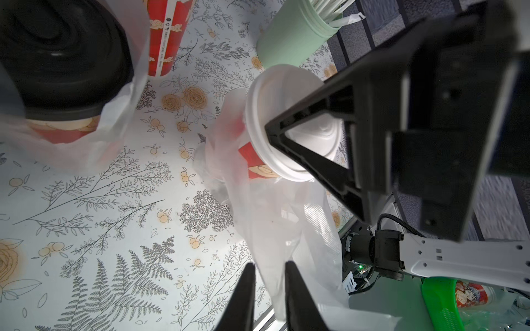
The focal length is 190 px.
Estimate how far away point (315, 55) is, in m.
0.554
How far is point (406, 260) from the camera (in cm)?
34.9
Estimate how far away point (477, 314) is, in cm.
59.1
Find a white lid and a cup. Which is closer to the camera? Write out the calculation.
White lid: pixel (286, 83), depth ≈ 13.4 cm
Cup: pixel (297, 32), depth ≈ 33.9 cm
Comparison: 13.4 < 33.9
Closer to the camera: white lid
